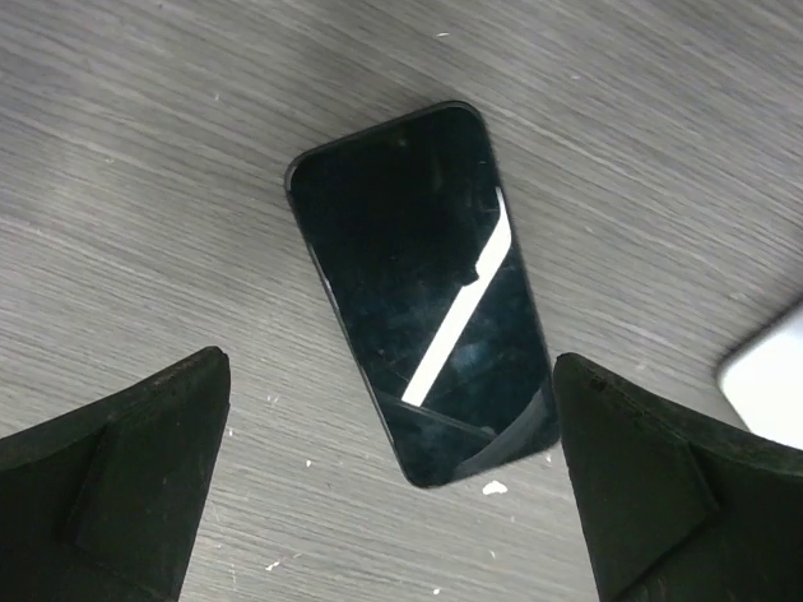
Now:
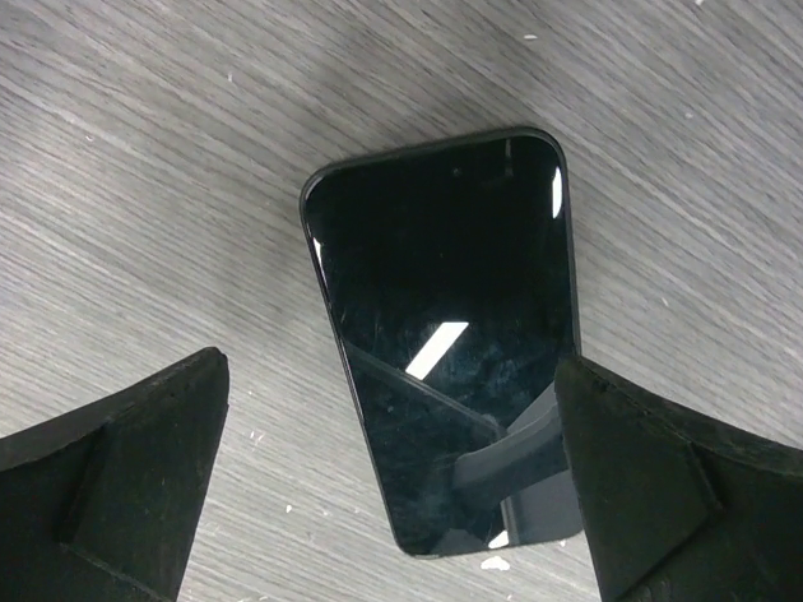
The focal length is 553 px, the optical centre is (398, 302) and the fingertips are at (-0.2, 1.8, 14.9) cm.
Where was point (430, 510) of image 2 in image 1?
[428, 440]
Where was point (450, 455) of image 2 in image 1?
[438, 387]
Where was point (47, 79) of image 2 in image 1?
[72, 118]
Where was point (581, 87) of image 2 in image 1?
[488, 67]
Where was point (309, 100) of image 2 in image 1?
[281, 106]
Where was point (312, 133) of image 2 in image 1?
[287, 131]
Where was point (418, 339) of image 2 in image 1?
[396, 286]
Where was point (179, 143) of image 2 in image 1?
[182, 155]
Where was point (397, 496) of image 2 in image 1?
[398, 430]
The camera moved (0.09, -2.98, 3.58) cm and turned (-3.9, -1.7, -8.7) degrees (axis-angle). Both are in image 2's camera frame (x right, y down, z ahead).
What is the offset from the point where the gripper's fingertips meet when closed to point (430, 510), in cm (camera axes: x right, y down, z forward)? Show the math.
Match in image 1: (428, 440)
Lens distortion: small
Without the rotation = (428, 440) rotated by (3.9, 1.7, 8.7) degrees = (426, 405)
Shift in y = 405 - 510 = -105 px
Pixels from centre = 405 - 302 = 103 px
Depth = (focal length * move down - pixels from centre * move ahead) / shift = (553 * (-2.98) - 103 * 3.58) / (-105) = (-1647.94 - 368.74) / (-105) = -2016.68 / (-105) = 19.2 cm
Right of the camera = (x - centre x) * depth / focal length = (430 - 398) * 19.2 / 553 = 1.1 cm
Down from the camera = (y - centre y) * depth / focal length = (510 - 302) * 19.2 / 553 = 7.2 cm
Offset = (right, down, depth) - fingertips = (1.1, 7.2, 19.2) - (-0.2, 1.8, 14.9) = (1.3, 5.4, 4.3) cm
Would the fingertips close on that exact spot? no
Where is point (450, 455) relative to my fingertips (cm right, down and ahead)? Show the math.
Match in image 1: (438, 387)
Lens distortion: small
Without the rotation = (438, 387) rotated by (3.9, 1.7, 8.7) degrees = (444, 355)
Shift in y = 355 - 455 = -100 px
Pixels from centre = 355 - 302 = 53 px
Depth = (focal length * move down - pixels from centre * move ahead) / shift = (553 * (-2.98) - 53 * 3.58) / (-100) = (-1647.94 - 189.74) / (-100) = -1837.68 / (-100) = 18.4 cm
Right of the camera = (x - centre x) * depth / focal length = (450 - 398) * 18.4 / 553 = 1.7 cm
Down from the camera = (y - centre y) * depth / focal length = (455 - 302) * 18.4 / 553 = 5.1 cm
Offset = (right, down, depth) - fingertips = (1.7, 5.1, 18.4) - (-0.2, 1.8, 14.9) = (1.9, 3.3, 3.5) cm
Would the fingertips close on that exact spot? no
